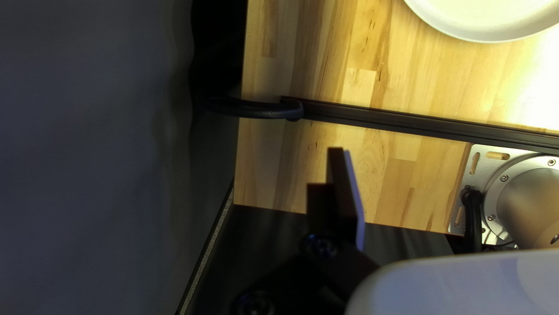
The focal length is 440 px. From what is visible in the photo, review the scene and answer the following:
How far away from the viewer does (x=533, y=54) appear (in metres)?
0.472

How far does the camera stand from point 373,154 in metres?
0.534

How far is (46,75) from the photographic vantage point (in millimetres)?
333

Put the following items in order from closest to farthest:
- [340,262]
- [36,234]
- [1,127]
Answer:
1. [340,262]
2. [1,127]
3. [36,234]

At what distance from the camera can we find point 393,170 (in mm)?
539

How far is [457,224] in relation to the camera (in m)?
0.558

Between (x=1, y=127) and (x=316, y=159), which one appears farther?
(x=316, y=159)

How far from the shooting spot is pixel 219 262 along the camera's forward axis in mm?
762

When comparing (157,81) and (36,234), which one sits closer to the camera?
(36,234)

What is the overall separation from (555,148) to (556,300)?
1.696ft

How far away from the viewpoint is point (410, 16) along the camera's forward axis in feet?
1.542

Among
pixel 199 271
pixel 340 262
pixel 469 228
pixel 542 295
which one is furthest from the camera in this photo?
pixel 199 271

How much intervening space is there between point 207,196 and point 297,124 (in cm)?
31.4

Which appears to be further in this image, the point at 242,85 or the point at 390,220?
the point at 390,220

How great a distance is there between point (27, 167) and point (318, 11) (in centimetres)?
32.3

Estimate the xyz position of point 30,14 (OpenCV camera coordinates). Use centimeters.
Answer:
(-17.3, -9.9, 30.8)

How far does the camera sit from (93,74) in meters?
0.391

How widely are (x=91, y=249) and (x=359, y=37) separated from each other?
0.362 meters

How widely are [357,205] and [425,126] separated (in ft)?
1.406

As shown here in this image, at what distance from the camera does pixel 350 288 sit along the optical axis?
3.44 inches

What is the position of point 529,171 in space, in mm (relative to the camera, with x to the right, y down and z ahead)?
(292, 16, 495)

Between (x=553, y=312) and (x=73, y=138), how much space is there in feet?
1.261

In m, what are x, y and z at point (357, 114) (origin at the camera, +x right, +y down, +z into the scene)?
(0.093, -0.051, 0.512)
